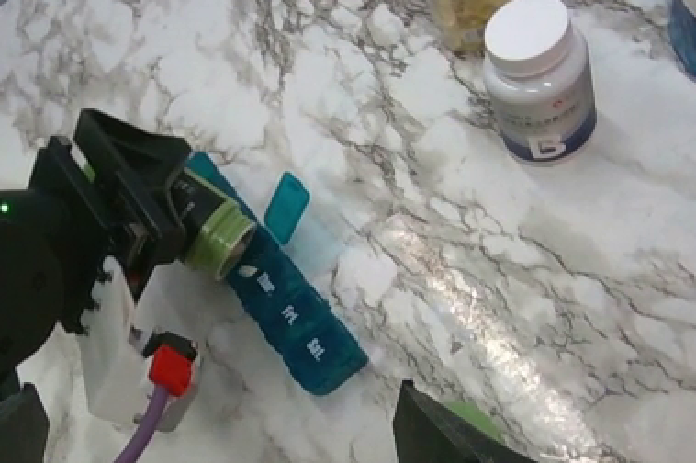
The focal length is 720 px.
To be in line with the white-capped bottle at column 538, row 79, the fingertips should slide 0.149 m to the right.
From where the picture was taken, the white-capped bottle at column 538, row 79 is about 0.347 m away.
